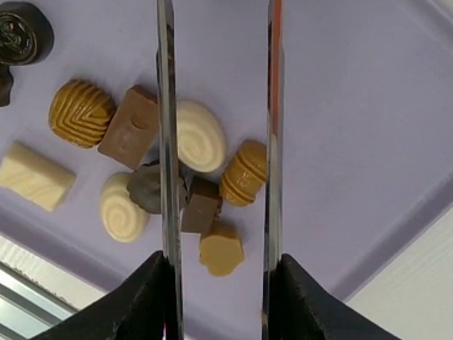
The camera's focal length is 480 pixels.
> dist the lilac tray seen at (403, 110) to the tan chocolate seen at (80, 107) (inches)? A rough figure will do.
about 6 in
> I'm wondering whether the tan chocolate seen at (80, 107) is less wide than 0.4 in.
no
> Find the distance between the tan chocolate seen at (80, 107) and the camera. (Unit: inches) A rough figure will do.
about 9 in
